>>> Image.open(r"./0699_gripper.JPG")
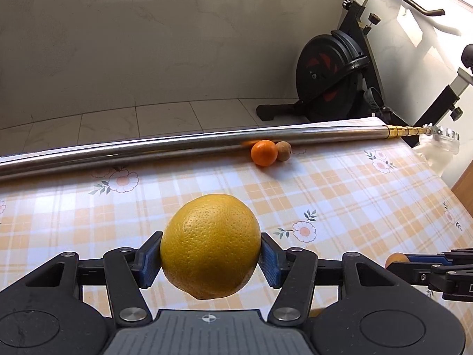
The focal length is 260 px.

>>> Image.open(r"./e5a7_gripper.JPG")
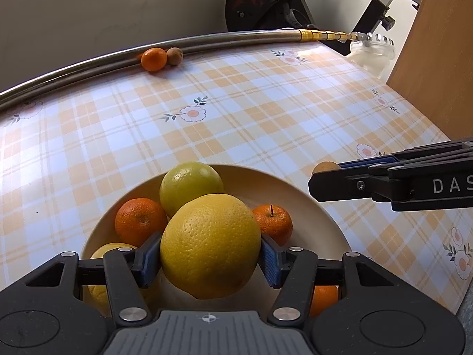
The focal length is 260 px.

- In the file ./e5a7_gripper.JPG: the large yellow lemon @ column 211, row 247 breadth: 0.05 m
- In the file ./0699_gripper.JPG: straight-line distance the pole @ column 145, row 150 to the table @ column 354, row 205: 0.30 m
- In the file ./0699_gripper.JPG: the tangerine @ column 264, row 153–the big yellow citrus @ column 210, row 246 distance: 0.26 m
